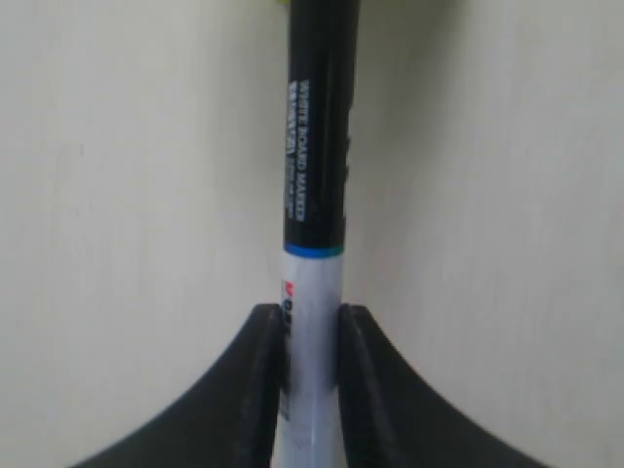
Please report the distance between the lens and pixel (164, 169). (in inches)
6.7in

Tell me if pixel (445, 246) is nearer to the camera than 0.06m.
no

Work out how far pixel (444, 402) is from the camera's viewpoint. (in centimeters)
7.6cm

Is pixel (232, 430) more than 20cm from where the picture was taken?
no

